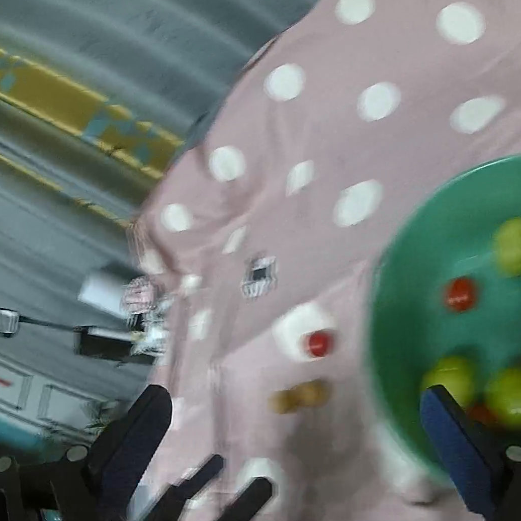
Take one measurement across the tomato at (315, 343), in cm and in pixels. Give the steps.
Actual size ≈ 3.3 cm
Edge pixels: (302, 343), (333, 343)
Size in pixels = 333 − 302 = 31 px
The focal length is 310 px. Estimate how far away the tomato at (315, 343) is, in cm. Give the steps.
Distance from the camera = focal length × actual size ÷ size in pixels = 310 × 3.3 ÷ 31 = 33.0 cm
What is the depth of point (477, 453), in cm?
6.7
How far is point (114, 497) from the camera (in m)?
0.061
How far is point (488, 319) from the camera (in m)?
0.204
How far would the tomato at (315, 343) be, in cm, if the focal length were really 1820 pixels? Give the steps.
Distance from the camera = focal length × actual size ÷ size in pixels = 1820 × 3.3 ÷ 31 = 193.7 cm
